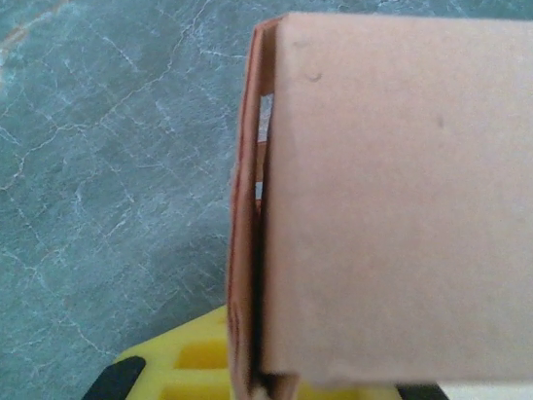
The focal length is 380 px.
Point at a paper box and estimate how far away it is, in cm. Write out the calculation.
Pixel: (418, 196)
Edge pixels: (400, 17), (400, 381)
Span in the image = 381 - 17 = 364 px
True span: about 3.9 cm
Distance from the camera = focal length * true span / span in the image = 380 * 3.9 / 364 = 4.1 cm
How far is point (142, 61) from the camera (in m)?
0.168
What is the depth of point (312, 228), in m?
0.038
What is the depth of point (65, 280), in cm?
14.2
